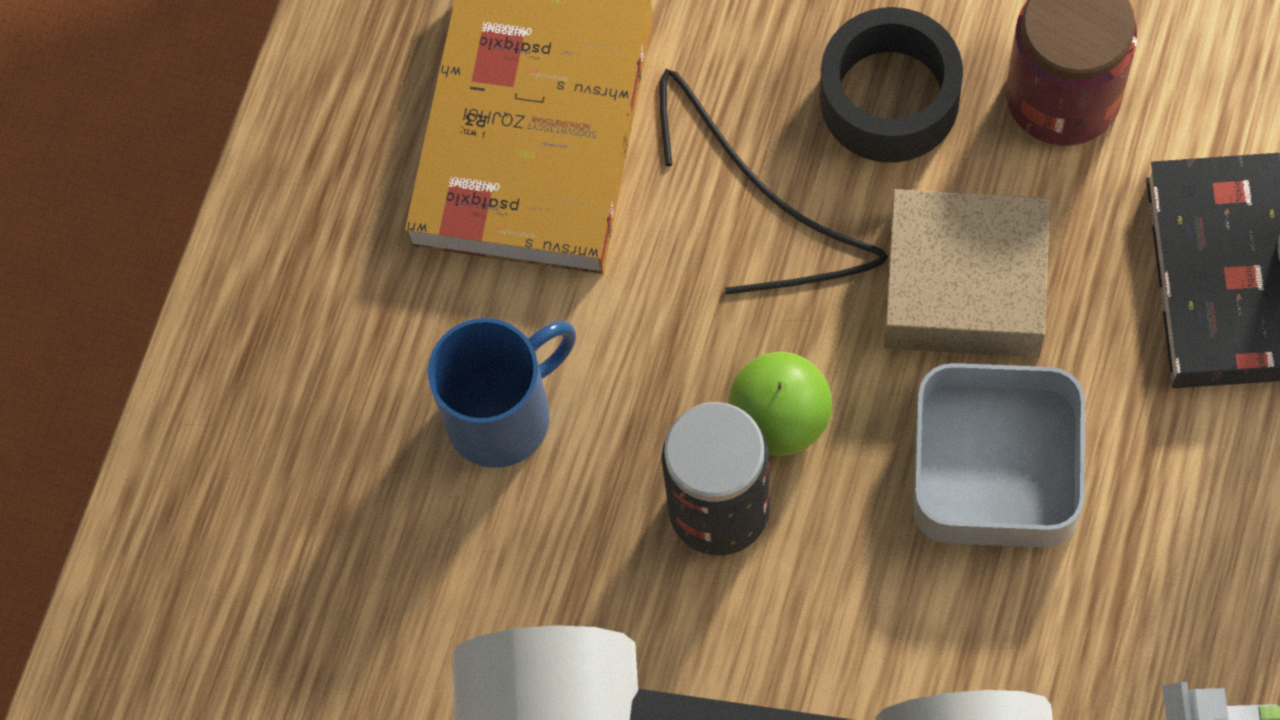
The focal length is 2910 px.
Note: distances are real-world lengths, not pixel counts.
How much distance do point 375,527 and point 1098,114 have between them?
1.944 ft

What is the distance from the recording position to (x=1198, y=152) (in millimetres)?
2116

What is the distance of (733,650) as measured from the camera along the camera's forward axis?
6.587 feet

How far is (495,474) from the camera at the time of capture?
205.9 centimetres

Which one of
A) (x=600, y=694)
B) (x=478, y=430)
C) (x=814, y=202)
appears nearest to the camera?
(x=600, y=694)

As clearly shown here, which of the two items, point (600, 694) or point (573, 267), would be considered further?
point (573, 267)

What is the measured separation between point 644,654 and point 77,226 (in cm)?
131.6

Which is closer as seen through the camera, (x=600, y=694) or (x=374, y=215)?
(x=600, y=694)

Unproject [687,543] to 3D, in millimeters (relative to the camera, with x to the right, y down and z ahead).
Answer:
(33, 128, 2024)

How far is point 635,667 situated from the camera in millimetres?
1602

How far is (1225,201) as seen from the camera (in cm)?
206.9

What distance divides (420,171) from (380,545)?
10.83 inches

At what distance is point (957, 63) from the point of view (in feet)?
6.878

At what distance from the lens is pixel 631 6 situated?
2143mm

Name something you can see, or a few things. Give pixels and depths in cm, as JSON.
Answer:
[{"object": "jar", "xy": [716, 478], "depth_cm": 190.4}, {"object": "box", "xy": [967, 273], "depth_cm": 204.1}]

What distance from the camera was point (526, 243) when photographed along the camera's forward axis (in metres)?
2.083

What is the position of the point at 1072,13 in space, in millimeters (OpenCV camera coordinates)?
(301, -241, 2022)

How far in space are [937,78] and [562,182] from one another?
0.289 metres
